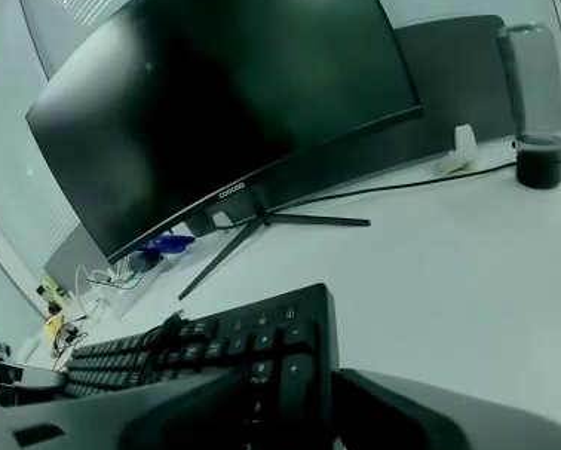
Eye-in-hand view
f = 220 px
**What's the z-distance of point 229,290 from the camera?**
Roughly 12.2 in.

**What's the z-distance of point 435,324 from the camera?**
Roughly 5.6 in.

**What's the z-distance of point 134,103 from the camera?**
Roughly 11.5 in.

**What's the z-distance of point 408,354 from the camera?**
Roughly 5.3 in.

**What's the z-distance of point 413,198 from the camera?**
Roughly 11.7 in.

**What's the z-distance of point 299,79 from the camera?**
Roughly 11.0 in.

